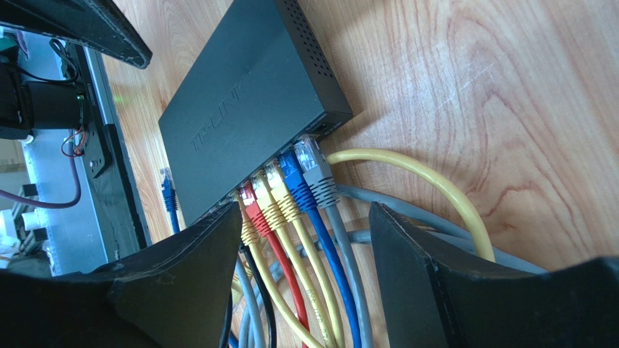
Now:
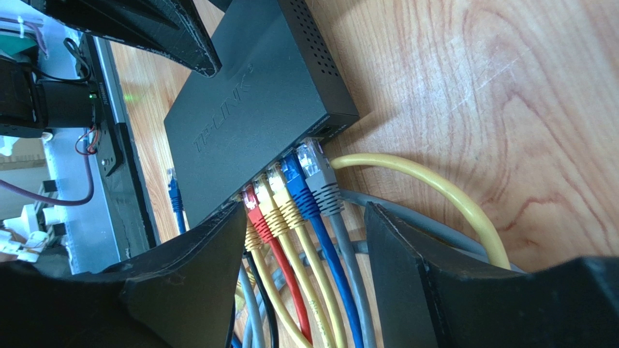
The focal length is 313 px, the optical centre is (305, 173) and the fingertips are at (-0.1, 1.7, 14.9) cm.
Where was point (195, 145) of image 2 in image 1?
[192, 144]
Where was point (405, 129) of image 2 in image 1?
[396, 126]
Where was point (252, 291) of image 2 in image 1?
[249, 283]
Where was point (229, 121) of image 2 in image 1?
[227, 120]
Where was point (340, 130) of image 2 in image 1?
[335, 127]
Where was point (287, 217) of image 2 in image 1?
[285, 211]
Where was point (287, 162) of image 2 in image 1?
[285, 158]
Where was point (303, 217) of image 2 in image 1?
[300, 210]
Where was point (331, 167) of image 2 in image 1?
[326, 162]
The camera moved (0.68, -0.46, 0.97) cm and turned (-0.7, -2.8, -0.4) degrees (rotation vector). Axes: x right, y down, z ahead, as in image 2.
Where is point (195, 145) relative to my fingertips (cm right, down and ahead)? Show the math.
Match in image 1: (192, 144)
Lens distortion: small
Corrected for the turn = (192, 144) rotated by (0.7, 2.8, 0.4) degrees = (209, 140)
Disparity in x = 209 - 195 = 14 px
Pixels from centre = 209 - 305 = -96 px
Depth = (focal length * move right - pixels from centre * move ahead) / disparity = (313 * 0.68 - (-96) * 0.97) / 14 = (212.84 - (-93.12)) / 14 = 305.96 / 14 = 21.9 cm
Right of the camera = (x - centre x) * depth / focal length = (195 - 305) * 21.9 / 313 = -7.7 cm
Down from the camera = (y - centre y) * depth / focal length = (145 - 173) * 21.9 / 313 = -2.0 cm
Offset = (right, down, depth) - fingertips = (-7.7, -2.0, 21.9) - (-0.1, 1.7, 14.9) = (-7.6, -3.7, 7.0) cm
Between the fingers? no
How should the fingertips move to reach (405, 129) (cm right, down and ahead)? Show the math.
Match in image 1: (396, 126)
Lens distortion: small
Corrected for the turn = (396, 126) rotated by (0.7, 2.8, 0.4) degrees = (413, 122)
Disparity in x = 413 - 405 = 8 px, too small to triangulate
Depth by eye: about 14.7 cm
Right of the camera = (x - centre x) * depth / focal length = (405 - 305) * 14.7 / 313 = 4.7 cm
Down from the camera = (y - centre y) * depth / focal length = (129 - 173) * 14.7 / 313 = -2.1 cm
Offset = (right, down, depth) - fingertips = (4.7, -2.1, 14.7) - (-0.1, 1.7, 14.9) = (4.8, -3.8, -0.2) cm
Between the fingers? no
